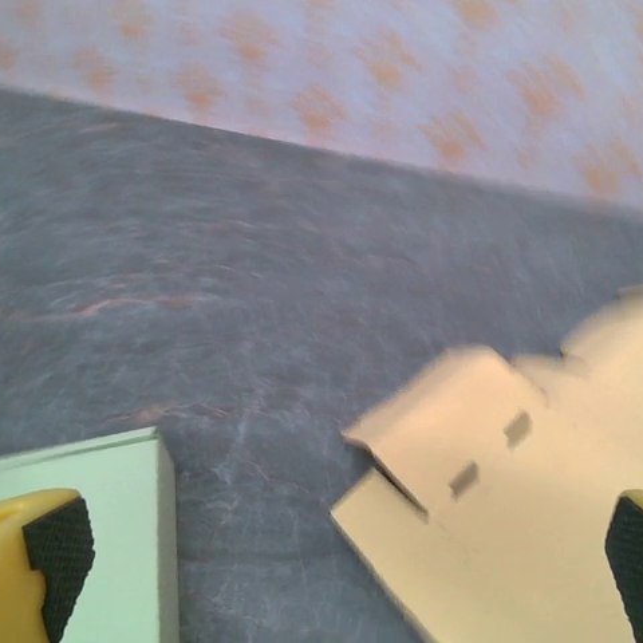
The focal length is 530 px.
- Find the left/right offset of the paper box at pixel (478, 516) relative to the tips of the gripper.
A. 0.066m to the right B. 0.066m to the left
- A
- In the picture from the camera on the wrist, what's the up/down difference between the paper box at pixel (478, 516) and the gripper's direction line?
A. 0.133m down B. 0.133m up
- A
